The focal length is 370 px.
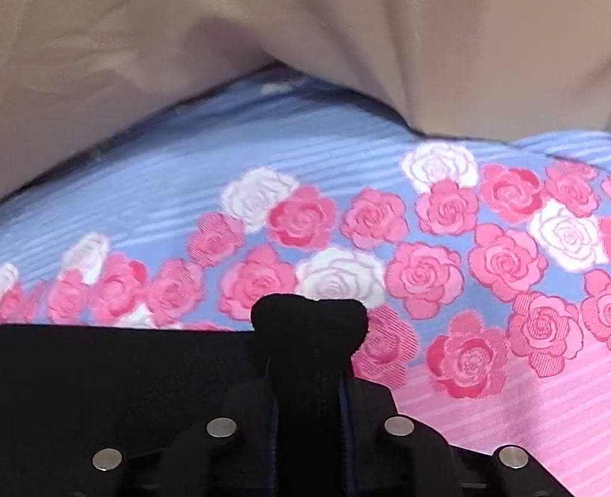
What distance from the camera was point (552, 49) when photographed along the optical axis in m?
0.13

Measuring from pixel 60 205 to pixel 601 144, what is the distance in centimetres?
35.4

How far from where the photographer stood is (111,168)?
22.4 cm

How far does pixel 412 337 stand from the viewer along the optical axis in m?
0.14

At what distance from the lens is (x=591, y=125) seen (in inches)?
6.50

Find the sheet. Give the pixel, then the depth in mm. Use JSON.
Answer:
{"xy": [579, 430], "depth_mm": 101}

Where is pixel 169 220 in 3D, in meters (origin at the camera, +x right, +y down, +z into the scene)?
(-0.073, -0.015, 0.189)

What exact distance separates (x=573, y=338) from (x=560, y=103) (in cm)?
12.3

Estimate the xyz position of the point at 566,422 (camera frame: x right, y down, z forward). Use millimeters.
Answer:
(97, 64, 102)

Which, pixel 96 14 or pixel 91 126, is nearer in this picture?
pixel 96 14

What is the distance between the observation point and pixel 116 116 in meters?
0.18

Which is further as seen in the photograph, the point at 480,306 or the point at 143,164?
the point at 143,164

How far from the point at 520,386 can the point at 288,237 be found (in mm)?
119

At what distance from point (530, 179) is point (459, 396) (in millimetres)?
118

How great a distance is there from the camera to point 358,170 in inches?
7.24

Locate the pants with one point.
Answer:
[37,389]

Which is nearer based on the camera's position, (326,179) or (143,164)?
(326,179)

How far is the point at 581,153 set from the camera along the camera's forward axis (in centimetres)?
16.6

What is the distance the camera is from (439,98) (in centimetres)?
16.6
